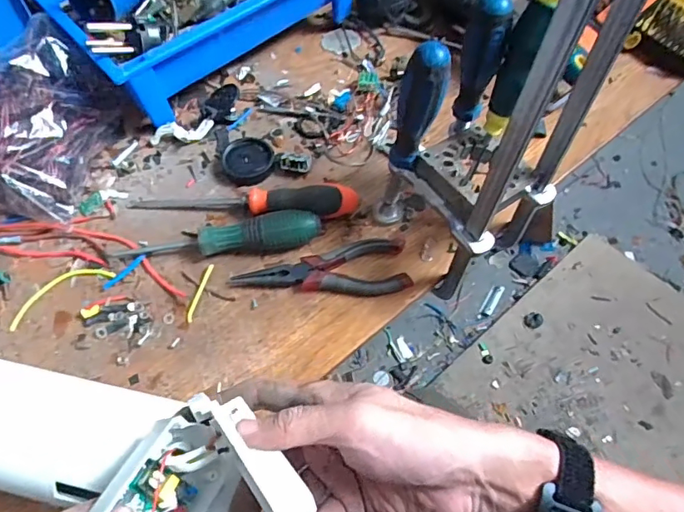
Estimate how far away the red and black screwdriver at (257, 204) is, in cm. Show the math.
Edges: (130, 203), (359, 203)
Physical span parallel to the image plane ≈ 21.8 cm
Span in pixels = 359 - 130 = 229 px
Focal length ≈ 500 px
Depth = focal length * physical span / span in pixels = 500 * 21.8 / 229 = 47.6 cm
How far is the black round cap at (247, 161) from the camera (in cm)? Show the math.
Edges: (219, 161), (275, 161)
Physical span parallel to the image plane ≈ 5.8 cm
Span in pixels = 275 - 219 = 56 px
Depth = focal length * physical span / span in pixels = 500 * 5.8 / 56 = 51.8 cm
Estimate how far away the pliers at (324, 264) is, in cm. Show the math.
Edges: (233, 276), (400, 252)
Physical span parallel to the image plane ≈ 15.1 cm
Span in pixels = sqrt((400 - 233)^2 + (276 - 252)^2) = 169 px
Depth = focal length * physical span / span in pixels = 500 * 15.1 / 169 = 44.7 cm
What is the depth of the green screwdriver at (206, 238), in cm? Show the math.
Edges: (116, 258), (322, 224)
Physical span parallel to the image plane ≈ 19.0 cm
Span in pixels = sqrt((322 - 116)^2 + (258 - 224)^2) = 209 px
Depth = focal length * physical span / span in pixels = 500 * 19.0 / 209 = 45.5 cm
